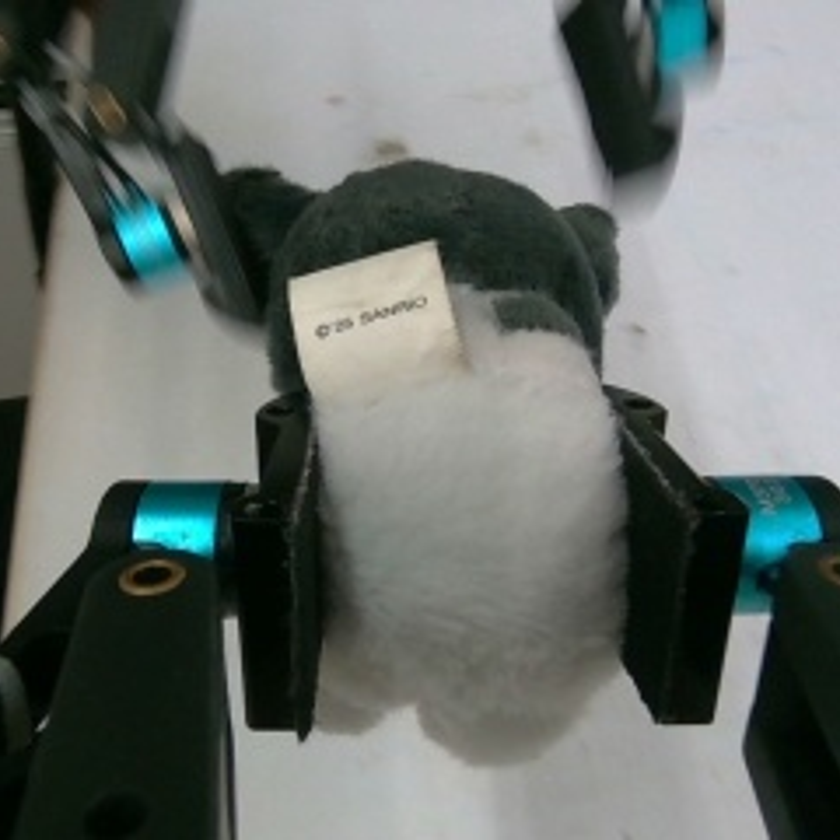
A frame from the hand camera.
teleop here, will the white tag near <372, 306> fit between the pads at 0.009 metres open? no
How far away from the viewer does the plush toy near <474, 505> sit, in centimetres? 8.7 centimetres
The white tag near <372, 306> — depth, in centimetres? 9.5 centimetres
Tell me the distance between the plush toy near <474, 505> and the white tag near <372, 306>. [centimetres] 2.8 centimetres
